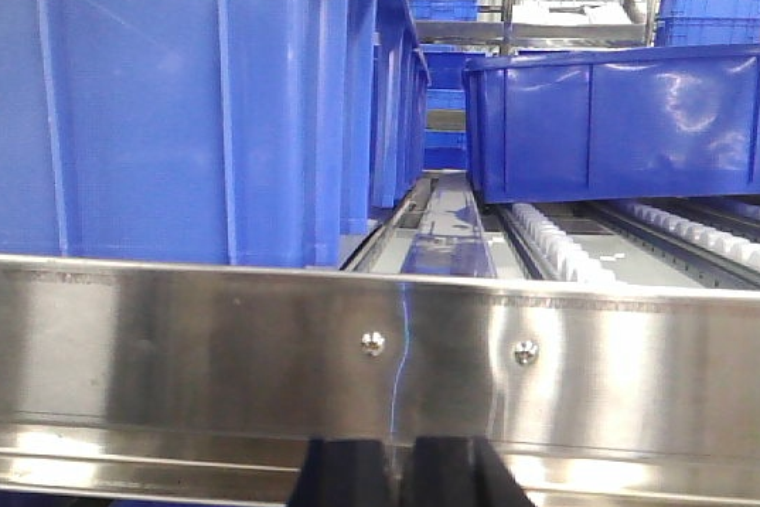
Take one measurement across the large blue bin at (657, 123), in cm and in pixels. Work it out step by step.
True size ≈ 16.9 cm
Edge pixels: (655, 49), (660, 196)
Size in the image = √((660 − 655)² + (196 − 49)²) = 147 px
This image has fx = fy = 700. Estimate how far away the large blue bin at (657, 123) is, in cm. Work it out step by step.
Depth = focal length × true size / size in the image = 700 × 16.9 / 147 = 80.5 cm
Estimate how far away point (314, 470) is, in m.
0.101
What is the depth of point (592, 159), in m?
0.847
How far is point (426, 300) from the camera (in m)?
0.259
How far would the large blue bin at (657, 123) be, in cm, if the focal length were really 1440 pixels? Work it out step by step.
Depth = focal length × true size / size in the image = 1440 × 16.9 / 147 = 165.6 cm
